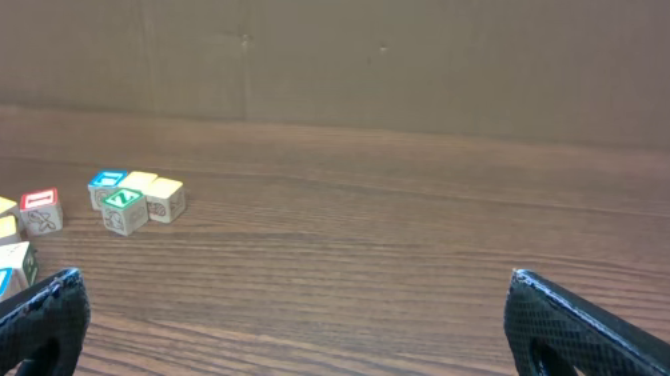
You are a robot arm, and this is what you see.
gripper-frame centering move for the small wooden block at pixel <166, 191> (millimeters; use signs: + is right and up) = [-126, -153]
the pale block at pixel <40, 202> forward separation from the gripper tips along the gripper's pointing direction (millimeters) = 264
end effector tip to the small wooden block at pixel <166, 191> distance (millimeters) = 347
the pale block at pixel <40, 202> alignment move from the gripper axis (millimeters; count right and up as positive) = [-238, -153]
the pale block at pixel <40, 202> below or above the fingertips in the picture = above
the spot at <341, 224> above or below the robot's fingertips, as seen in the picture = above
